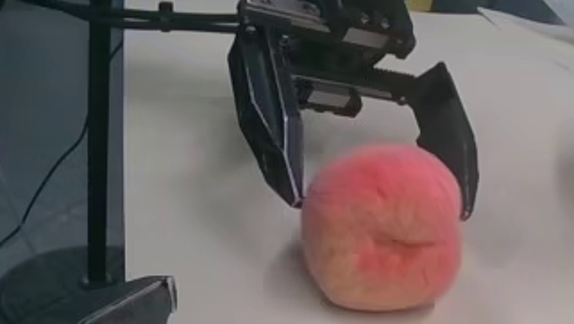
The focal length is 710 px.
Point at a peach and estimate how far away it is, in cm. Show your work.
Location: (383, 204)
Edge pixels: (381, 145), (381, 310)
Span in pixels = 310 − 145 = 165 px
Physical span ≈ 5.7 cm
Depth = focal length × physical span / span in pixels = 710 × 5.7 / 165 = 24.5 cm
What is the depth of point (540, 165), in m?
0.423
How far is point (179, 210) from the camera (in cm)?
29.7
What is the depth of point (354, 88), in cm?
32.6
